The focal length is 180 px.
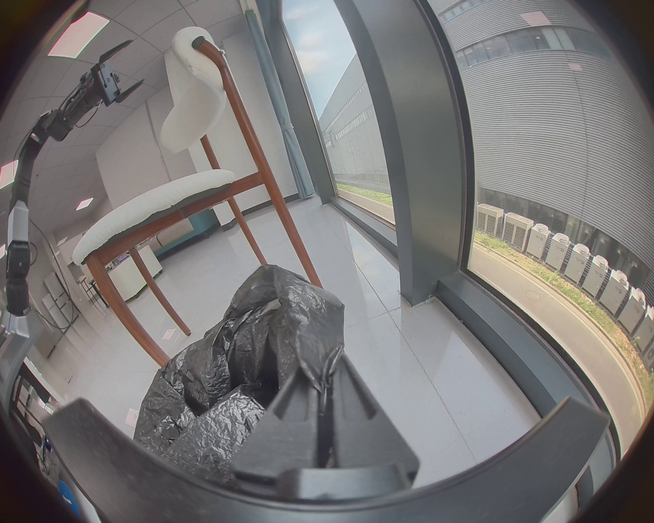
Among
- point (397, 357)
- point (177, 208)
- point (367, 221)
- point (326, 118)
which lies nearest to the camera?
point (177, 208)

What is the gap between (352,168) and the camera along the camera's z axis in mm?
1002

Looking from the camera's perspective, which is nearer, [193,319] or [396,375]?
[396,375]

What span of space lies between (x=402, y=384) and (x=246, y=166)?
8.701 ft

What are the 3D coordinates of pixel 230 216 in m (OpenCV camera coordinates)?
(-1.364, -0.645, 2.311)

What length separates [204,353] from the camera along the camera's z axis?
0.133 meters

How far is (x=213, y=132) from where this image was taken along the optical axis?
1.791 m

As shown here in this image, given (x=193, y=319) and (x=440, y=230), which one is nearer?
(x=440, y=230)

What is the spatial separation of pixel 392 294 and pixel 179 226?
2.913m

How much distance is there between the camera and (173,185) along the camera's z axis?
8.45 inches

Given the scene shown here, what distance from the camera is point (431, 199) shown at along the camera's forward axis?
11.29 inches

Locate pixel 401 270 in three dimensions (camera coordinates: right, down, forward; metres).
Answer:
(0.185, 0.021, 0.413)

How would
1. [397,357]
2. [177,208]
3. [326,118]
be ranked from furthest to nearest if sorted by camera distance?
[326,118] > [397,357] > [177,208]

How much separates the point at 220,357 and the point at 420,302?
43.1cm

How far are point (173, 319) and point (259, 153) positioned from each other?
2.072ft

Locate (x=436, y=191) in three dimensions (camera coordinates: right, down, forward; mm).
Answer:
(204, -130, 281)

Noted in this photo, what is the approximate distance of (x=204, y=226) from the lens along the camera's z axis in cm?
224.6

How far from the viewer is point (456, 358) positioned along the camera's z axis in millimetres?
269

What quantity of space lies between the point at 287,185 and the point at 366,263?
2.215 metres

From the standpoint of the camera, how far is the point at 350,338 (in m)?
0.396

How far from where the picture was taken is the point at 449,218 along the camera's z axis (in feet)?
1.018

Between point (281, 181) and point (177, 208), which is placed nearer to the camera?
point (177, 208)

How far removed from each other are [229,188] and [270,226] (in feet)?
4.100
